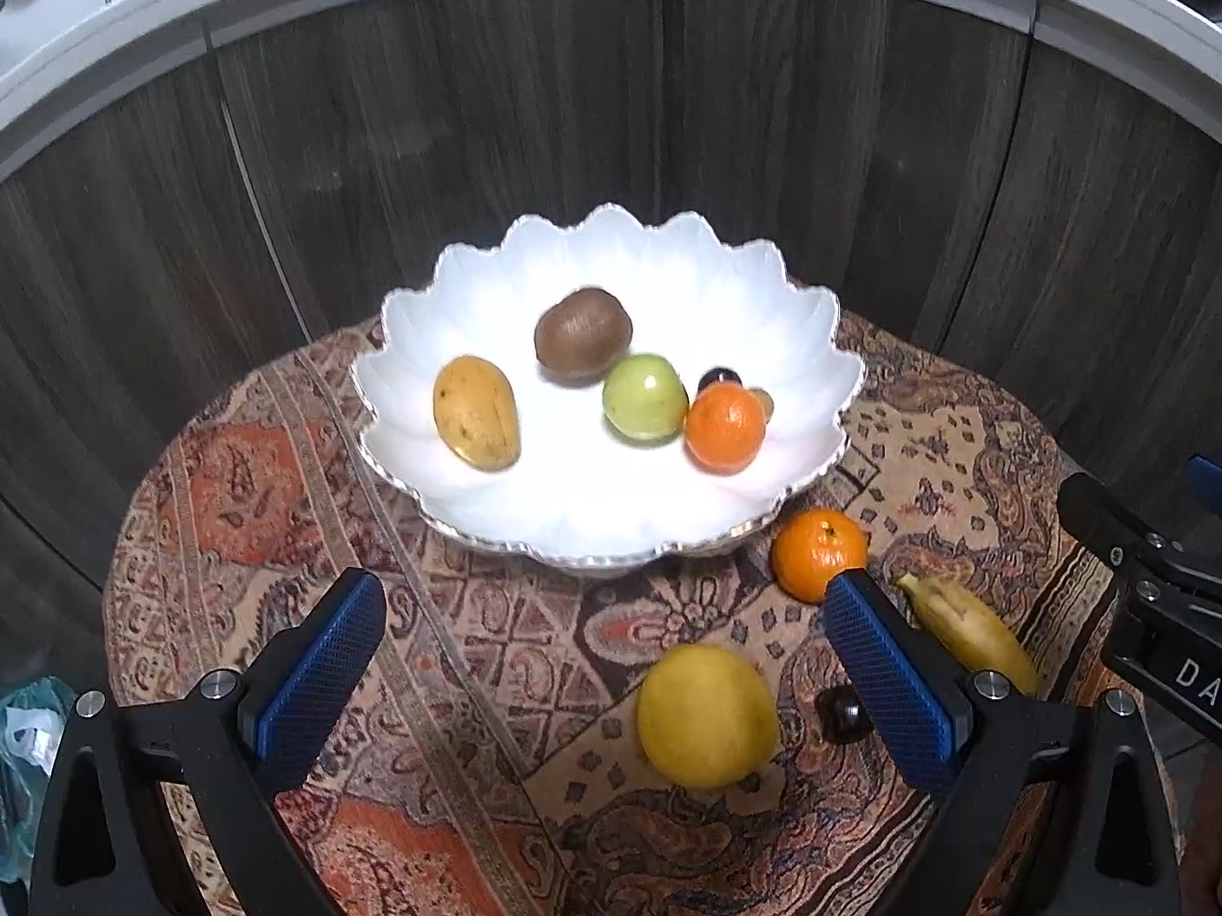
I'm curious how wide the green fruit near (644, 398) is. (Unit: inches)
about 2 in
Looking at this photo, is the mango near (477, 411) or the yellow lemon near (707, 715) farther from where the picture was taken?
the mango
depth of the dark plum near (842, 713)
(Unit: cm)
about 19 cm
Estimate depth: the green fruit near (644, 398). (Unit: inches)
about 11 in
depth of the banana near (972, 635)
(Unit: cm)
about 20 cm
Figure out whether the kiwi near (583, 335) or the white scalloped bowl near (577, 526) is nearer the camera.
the white scalloped bowl
